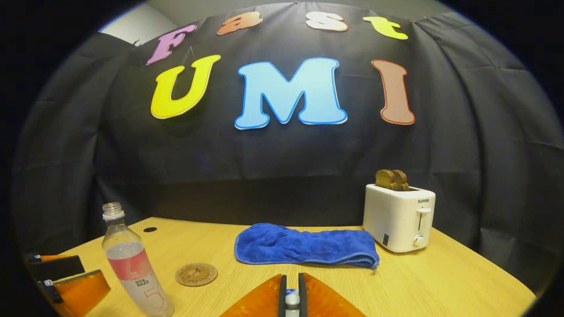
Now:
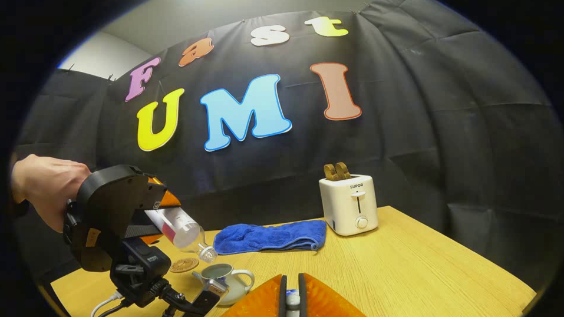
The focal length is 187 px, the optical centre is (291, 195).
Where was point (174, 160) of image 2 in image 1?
[192, 134]
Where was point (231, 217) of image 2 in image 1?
[251, 211]
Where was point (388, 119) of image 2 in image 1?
[438, 133]
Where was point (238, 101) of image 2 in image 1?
[287, 78]
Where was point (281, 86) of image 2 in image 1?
[338, 73]
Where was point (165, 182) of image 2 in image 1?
[176, 159]
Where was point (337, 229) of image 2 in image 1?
[389, 244]
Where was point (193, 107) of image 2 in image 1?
[228, 77]
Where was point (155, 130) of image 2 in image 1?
[175, 96]
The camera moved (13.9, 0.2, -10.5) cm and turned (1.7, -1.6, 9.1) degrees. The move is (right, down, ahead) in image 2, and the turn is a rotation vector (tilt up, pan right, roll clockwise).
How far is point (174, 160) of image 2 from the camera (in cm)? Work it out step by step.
Match in image 1: (192, 134)
Lens distortion: too large to triangulate
Depth by eye ≈ 68.9 cm
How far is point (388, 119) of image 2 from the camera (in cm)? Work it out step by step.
Match in image 1: (438, 133)
Lens distortion: too large to triangulate
Depth by eye ≈ 59.9 cm
